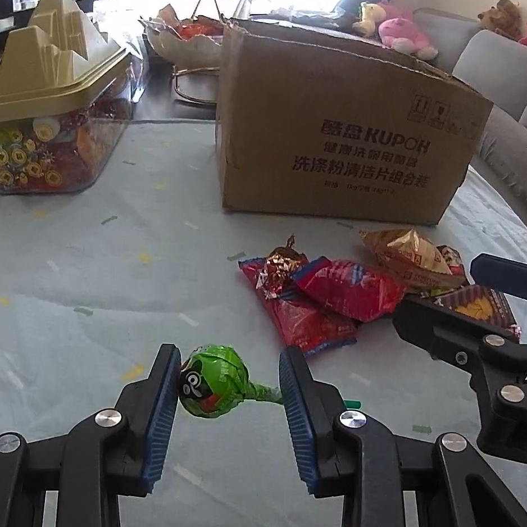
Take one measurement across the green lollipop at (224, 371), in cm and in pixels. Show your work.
Physical size ~ 2.2 cm
Edges: (219, 344), (232, 409)
Apparent size = sqrt((232 - 219)**2 + (409 - 344)**2) = 66 px
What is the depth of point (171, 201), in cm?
30.3
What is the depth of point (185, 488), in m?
0.14
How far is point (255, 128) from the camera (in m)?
0.24
